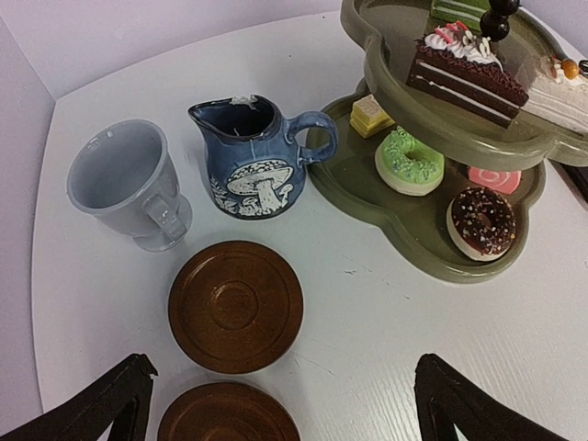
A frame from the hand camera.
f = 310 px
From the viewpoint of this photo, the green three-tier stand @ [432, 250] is 0.248 metres away.
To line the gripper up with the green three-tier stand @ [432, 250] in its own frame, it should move 0.126 metres to the right and 0.045 metres down.
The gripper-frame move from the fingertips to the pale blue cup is 0.134 metres to the left, 0.011 metres up and 0.171 metres forward.
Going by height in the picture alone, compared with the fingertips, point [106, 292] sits higher.
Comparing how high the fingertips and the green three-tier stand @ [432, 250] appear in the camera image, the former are lower.
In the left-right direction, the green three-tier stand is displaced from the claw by 0.126 metres to the right.
